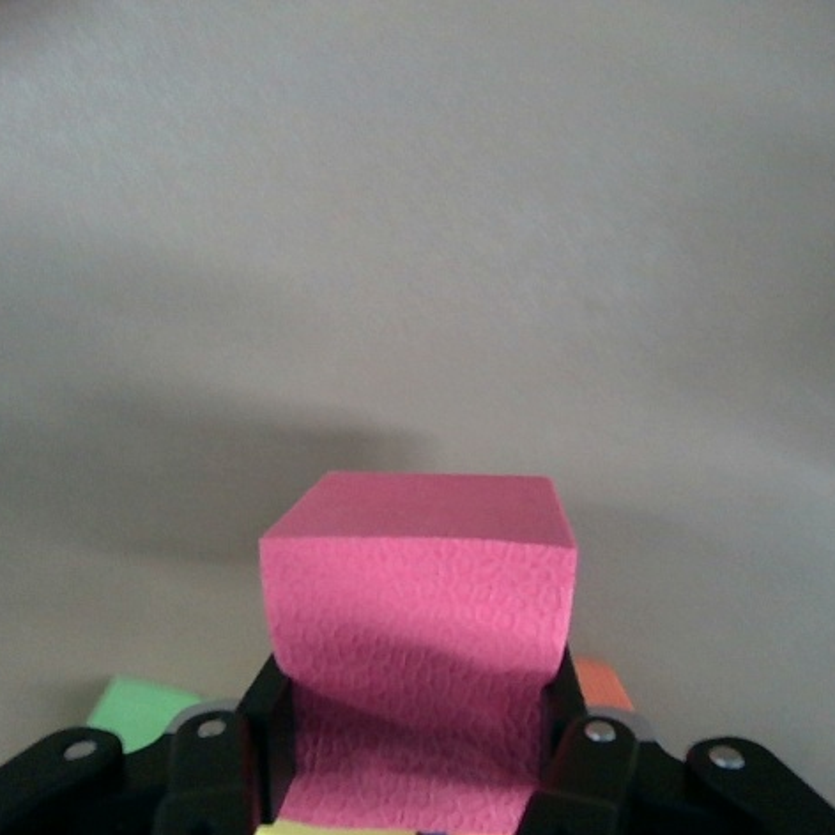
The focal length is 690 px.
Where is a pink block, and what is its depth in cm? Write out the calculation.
Location: (420, 588)
Edge pixels: (275, 649), (560, 656)
Span in the image = √((560 - 275)² + (656 - 649)²) = 285 px
Actual span ≈ 5.5 cm
Depth = focal length · actual span / span in the image = 690 · 5.5 / 285 = 13.3 cm
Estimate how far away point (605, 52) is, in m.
0.244
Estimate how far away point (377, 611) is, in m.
0.130
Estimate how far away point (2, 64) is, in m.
0.224
